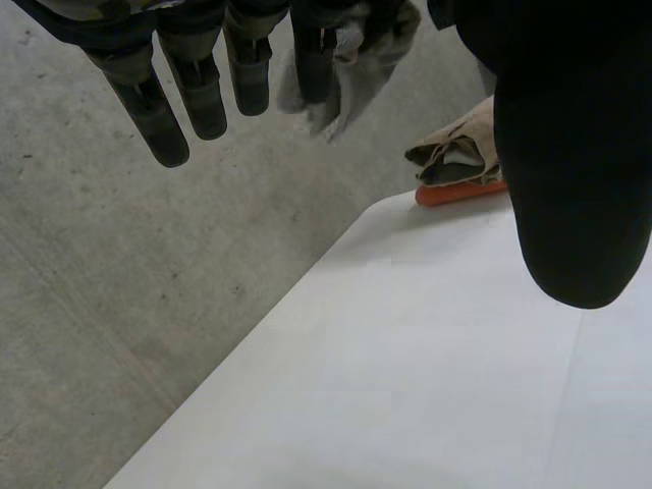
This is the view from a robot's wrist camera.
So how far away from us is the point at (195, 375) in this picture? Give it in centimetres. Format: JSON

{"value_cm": 66}

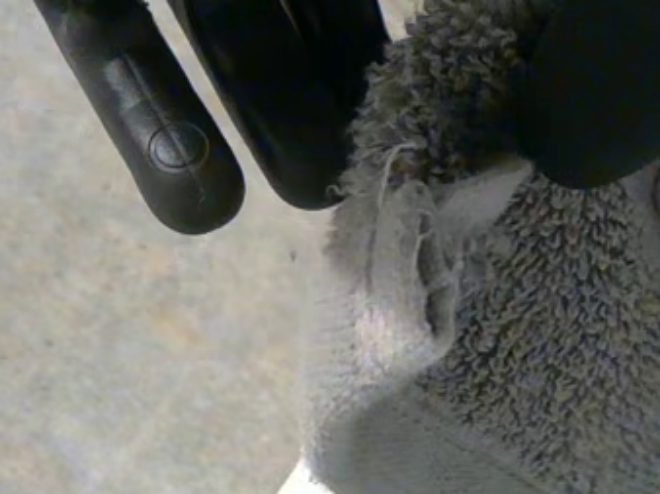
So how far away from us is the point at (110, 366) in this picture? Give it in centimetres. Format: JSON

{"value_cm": 62}

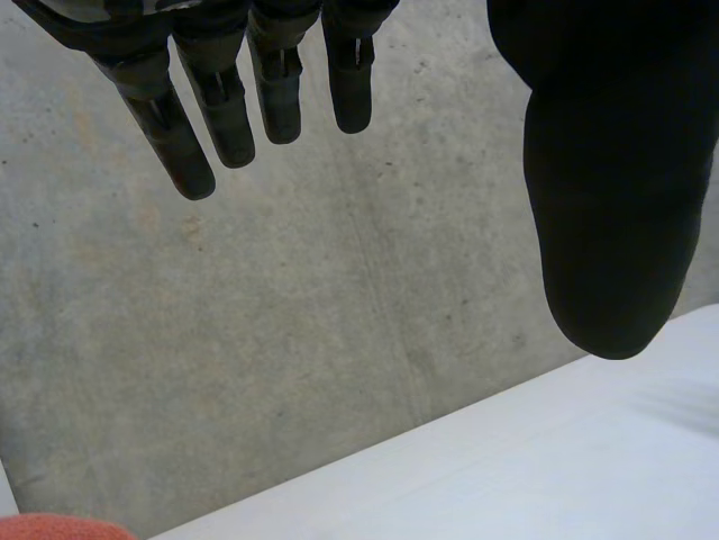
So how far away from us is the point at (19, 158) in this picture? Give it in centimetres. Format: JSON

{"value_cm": 60}

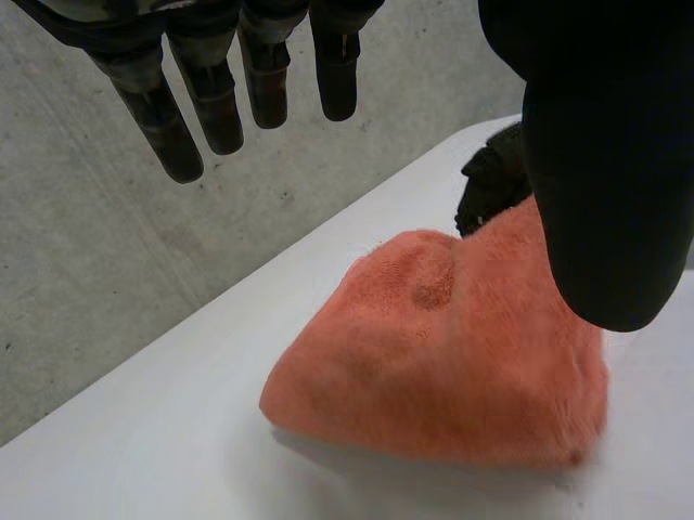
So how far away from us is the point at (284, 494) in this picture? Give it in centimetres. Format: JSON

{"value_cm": 24}

